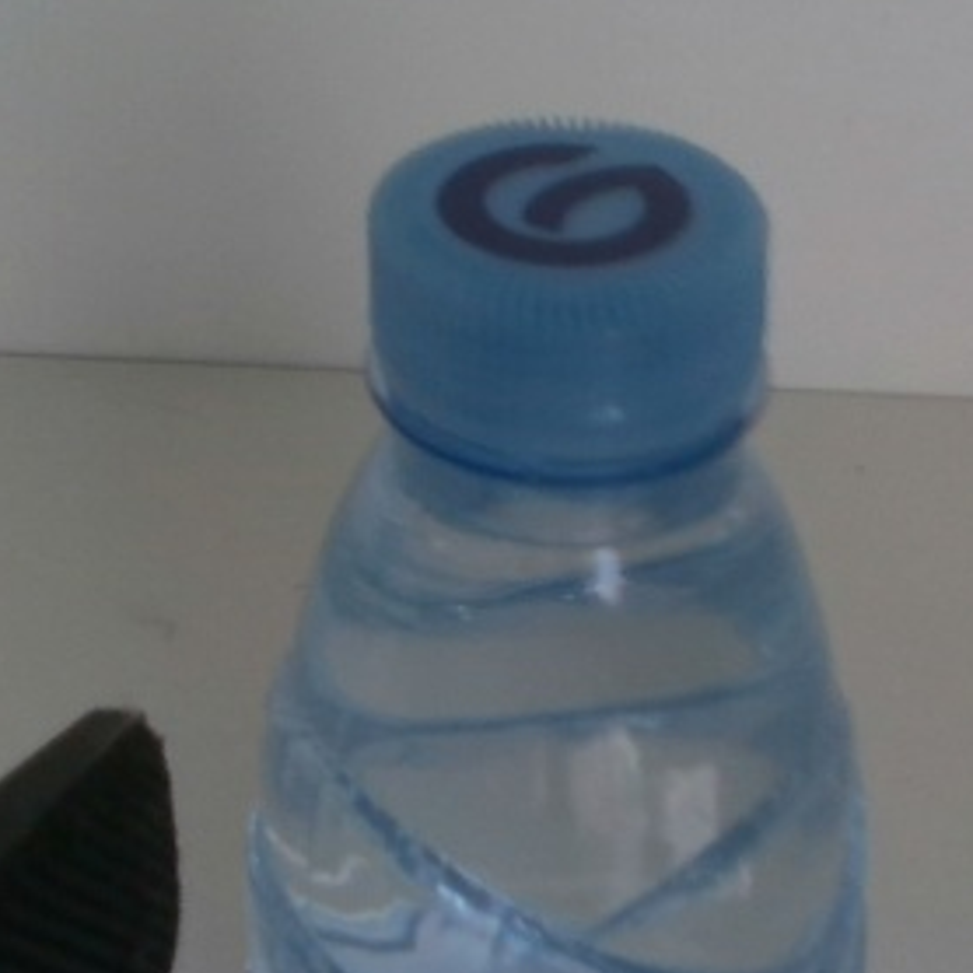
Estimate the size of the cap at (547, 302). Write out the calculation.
Actual size ≈ 9.5 cm
Edge pixels: (372, 302), (764, 302)
Size in pixels = 764 − 372 = 392 px
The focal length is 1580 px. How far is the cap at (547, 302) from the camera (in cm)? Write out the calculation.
Distance from the camera = focal length × actual size / size in pixels = 1580 × 9.5 / 392 = 38.3 cm
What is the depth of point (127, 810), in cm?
10.7
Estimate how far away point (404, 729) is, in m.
0.29
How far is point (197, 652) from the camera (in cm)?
31.0
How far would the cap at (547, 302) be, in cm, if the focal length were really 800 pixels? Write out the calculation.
Distance from the camera = focal length × actual size / size in pixels = 800 × 9.5 / 392 = 19.4 cm
